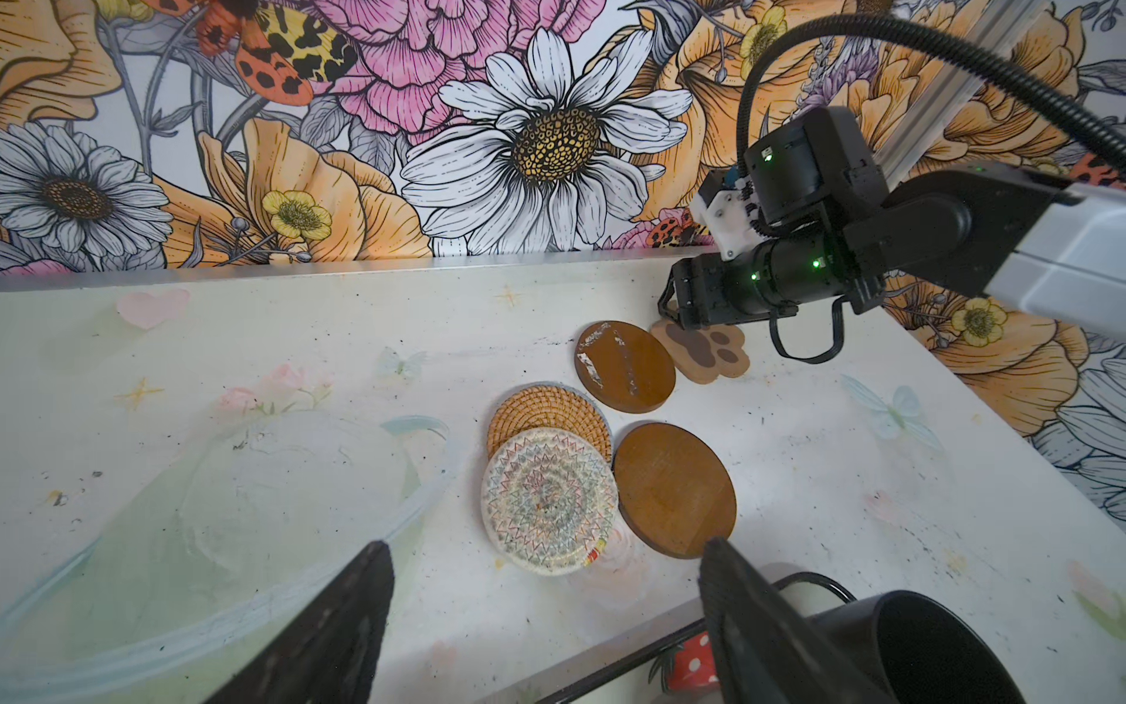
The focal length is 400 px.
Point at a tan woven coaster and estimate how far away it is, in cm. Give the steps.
Pixel: (541, 406)
Endpoints: (491, 420), (606, 424)
Apparent size = sqrt((606 - 491)^2 + (424 - 420)^2) = 115 px
True size ≈ 10.5 cm
Depth = focal length * true size / apparent size = 400 * 10.5 / 115 = 36.5 cm
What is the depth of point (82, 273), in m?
0.390
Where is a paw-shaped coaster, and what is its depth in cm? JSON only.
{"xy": [705, 353], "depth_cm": 46.5}
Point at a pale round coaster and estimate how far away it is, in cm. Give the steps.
Pixel: (549, 490)
Endpoints: (482, 486), (614, 516)
Apparent size = sqrt((614 - 482)^2 + (516 - 486)^2) = 135 px
True size ≈ 10.5 cm
Depth = focal length * true size / apparent size = 400 * 10.5 / 135 = 31.1 cm
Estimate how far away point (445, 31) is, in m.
0.349
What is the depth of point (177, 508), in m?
0.266
